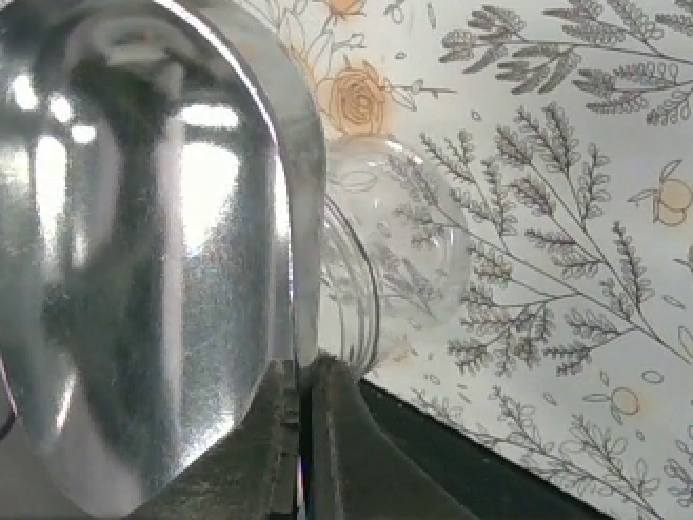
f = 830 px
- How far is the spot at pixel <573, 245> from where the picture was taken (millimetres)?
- 259 millimetres.
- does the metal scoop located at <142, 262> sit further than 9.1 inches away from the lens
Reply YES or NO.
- NO.
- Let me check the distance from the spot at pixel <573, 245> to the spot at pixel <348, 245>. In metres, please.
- 0.099 metres.
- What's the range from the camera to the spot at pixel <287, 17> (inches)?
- 12.5 inches.
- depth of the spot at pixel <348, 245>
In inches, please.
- 13.0 inches.
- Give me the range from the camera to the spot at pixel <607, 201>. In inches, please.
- 9.7 inches.
